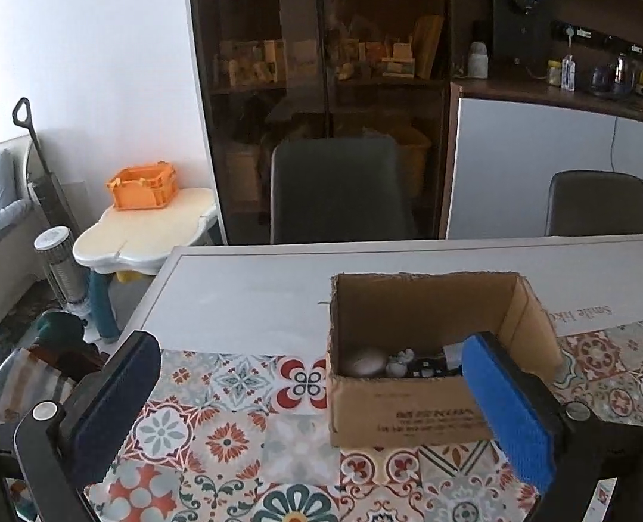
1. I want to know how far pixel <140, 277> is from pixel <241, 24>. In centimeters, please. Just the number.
102.2
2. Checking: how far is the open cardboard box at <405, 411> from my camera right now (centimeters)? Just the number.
33.6
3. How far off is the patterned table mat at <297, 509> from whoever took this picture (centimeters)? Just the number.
33.2
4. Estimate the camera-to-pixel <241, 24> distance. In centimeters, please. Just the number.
99.2
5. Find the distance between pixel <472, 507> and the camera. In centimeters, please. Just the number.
31.2
